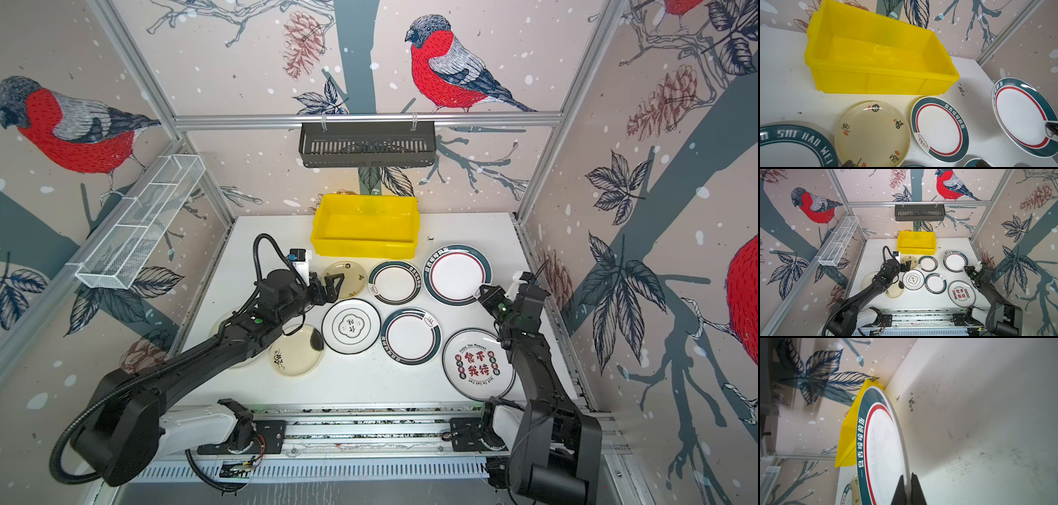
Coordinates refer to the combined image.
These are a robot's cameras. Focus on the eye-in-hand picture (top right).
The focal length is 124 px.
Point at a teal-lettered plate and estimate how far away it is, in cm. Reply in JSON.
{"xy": [777, 159], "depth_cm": 19.1}
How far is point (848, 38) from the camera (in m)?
0.41
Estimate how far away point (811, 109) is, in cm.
25.5
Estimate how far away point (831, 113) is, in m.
0.27
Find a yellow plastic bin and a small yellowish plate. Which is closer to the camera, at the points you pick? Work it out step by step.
Yellow plastic bin: at (879, 53), depth: about 43.6 cm
Small yellowish plate: at (873, 138), depth: about 26.7 cm
Compare the depths: 26.7 < 43.6
Answer: small yellowish plate
